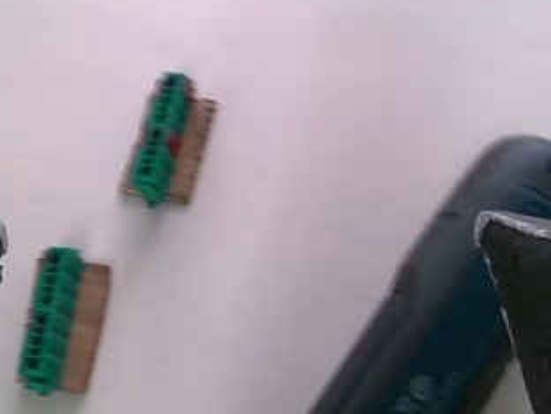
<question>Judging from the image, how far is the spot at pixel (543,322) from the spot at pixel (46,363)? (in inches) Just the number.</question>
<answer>6.4</answer>
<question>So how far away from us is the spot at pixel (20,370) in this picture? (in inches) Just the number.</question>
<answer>8.3</answer>
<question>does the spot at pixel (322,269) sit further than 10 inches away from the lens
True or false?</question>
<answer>False.</answer>
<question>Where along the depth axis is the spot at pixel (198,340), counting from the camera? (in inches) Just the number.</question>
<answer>8.3</answer>
